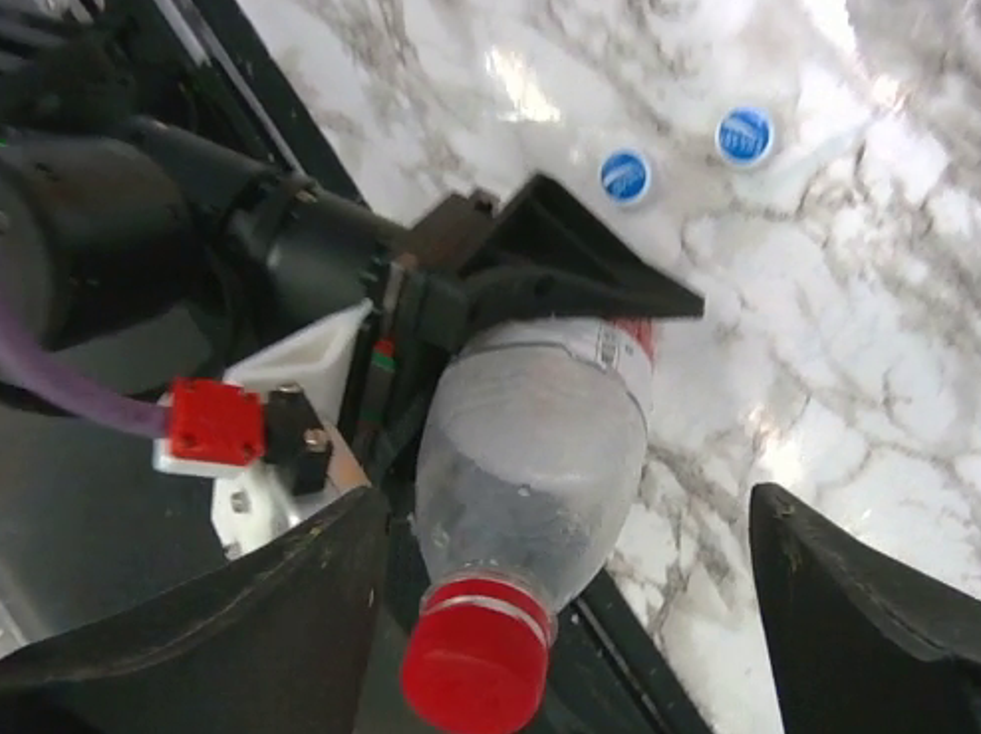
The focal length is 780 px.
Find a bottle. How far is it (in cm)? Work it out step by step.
Pixel: (535, 443)
Endpoints: (416, 516), (616, 535)
Apparent size = √((616 − 416)² + (535 − 516)²) = 201 px
Real size ≈ 5.6 cm
Distance = focal length × real size / apparent size = 780 × 5.6 / 201 = 21.7 cm
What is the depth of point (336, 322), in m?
0.22
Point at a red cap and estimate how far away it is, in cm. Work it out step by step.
Pixel: (477, 659)
Endpoints: (410, 641), (545, 675)
Apparent size = √((545 − 410)² + (675 − 641)²) = 139 px
Real size ≈ 3.0 cm
Distance = focal length × real size / apparent size = 780 × 3.0 / 139 = 16.8 cm
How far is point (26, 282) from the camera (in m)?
0.18
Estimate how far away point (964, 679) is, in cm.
6.0
